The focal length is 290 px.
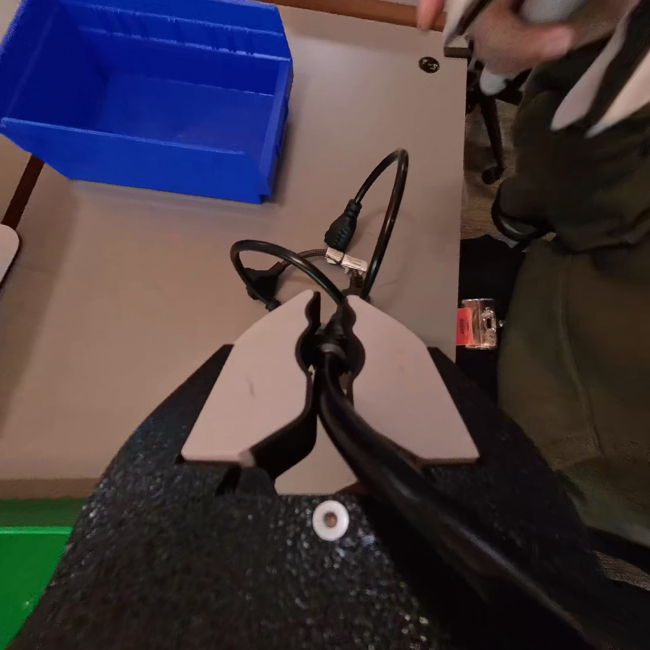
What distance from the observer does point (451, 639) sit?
3.8 centimetres

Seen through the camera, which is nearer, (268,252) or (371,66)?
(268,252)

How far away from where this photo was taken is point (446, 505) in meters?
0.052

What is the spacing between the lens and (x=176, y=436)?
68 millimetres

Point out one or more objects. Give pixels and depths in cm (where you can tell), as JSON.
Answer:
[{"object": "black power cord", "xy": [335, 343]}, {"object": "grey table", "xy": [136, 312], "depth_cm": 36.6}, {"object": "blue bin", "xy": [136, 98], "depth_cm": 43.0}]

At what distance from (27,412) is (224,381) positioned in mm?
408

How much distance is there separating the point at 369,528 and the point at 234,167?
14.28 inches

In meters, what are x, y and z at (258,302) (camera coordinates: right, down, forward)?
(-0.085, -0.028, 0.373)

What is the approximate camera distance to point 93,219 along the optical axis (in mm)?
390

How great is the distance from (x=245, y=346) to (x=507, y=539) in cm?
7.8

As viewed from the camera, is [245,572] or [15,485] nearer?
[245,572]

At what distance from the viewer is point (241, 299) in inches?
14.69

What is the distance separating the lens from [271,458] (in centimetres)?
6.7

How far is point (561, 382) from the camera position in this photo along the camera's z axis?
32.0cm

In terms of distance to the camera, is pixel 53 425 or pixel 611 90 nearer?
pixel 611 90

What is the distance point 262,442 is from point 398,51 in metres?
0.636

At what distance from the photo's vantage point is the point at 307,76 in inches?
17.74

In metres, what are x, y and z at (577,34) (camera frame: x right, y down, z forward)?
(0.126, -0.145, 0.140)
